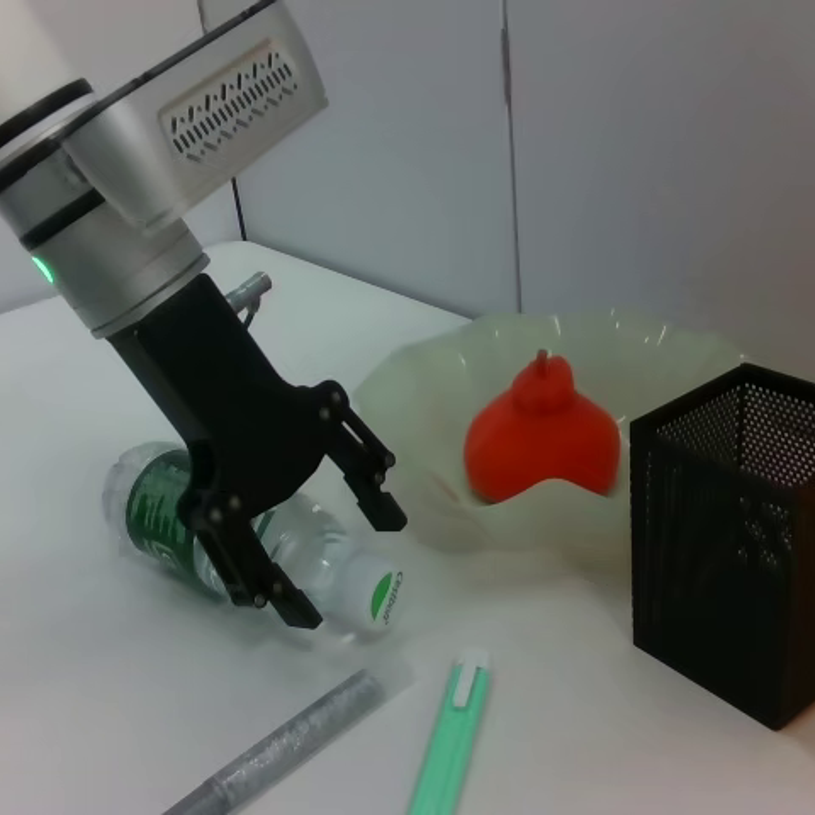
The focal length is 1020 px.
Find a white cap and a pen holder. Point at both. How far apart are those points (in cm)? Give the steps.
White cap: pixel (367, 586), depth ≈ 44.4 cm
Pen holder: pixel (753, 584), depth ≈ 37.5 cm
Difference across the image ≈ 13.9 cm
Depth difference = 44.4 - 37.5 = 6.9 cm
Distance = √(difference across the image² + depth difference²) = √(13.9² + 6.9²) = 15.5 cm
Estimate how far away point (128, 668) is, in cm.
47.2
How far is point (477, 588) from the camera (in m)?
0.492
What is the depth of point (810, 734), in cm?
39.1
